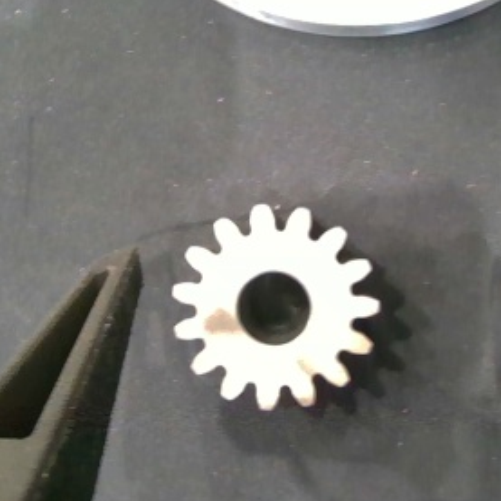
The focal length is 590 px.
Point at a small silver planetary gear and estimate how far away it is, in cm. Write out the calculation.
Pixel: (272, 301)
Endpoints: (268, 206), (283, 386)
Size in the image = sqrt((283 - 268)^2 + (386 - 206)^2) = 181 px
Actual size ≈ 3.7 cm
Depth = focal length * actual size / size in the image = 590 * 3.7 / 181 = 12.1 cm
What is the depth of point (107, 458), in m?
0.148
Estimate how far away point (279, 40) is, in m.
0.138
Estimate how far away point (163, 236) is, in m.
0.142
